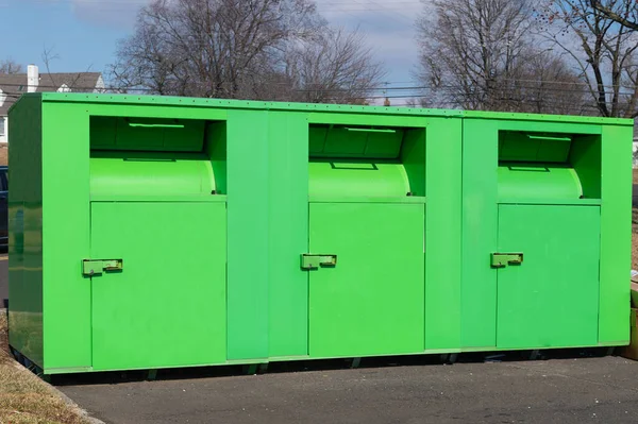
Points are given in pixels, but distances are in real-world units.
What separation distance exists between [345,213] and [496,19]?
3012 centimetres

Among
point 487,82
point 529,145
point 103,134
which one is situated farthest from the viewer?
point 487,82

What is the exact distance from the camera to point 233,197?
6.60 m

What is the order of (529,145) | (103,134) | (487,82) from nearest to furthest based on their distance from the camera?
(103,134) < (529,145) < (487,82)

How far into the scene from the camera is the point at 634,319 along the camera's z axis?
7.95 m

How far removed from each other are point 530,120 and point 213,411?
3799mm

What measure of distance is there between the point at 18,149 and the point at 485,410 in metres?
4.23

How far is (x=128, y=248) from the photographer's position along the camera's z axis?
630cm

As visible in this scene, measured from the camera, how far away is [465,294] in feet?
23.9

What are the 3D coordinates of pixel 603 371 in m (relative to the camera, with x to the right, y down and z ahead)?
(2.48, 1.39, 7.43)

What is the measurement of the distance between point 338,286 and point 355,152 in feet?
3.94

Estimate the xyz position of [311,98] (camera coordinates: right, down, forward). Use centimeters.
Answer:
(-32, -461, 3456)

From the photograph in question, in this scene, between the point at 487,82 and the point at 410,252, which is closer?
the point at 410,252

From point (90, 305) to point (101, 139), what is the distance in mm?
1298

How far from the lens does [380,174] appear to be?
24.2 feet

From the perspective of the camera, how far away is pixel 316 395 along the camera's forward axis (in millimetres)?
6273

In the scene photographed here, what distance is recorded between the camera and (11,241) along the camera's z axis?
7.46 m

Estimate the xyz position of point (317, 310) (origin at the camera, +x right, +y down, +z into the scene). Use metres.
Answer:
(-0.01, 0.80, 6.87)

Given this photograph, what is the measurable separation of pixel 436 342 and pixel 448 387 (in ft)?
2.08

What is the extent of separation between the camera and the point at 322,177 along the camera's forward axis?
715 centimetres

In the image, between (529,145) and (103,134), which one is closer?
(103,134)

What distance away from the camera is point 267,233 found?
671 centimetres

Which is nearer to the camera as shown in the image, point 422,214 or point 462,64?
point 422,214
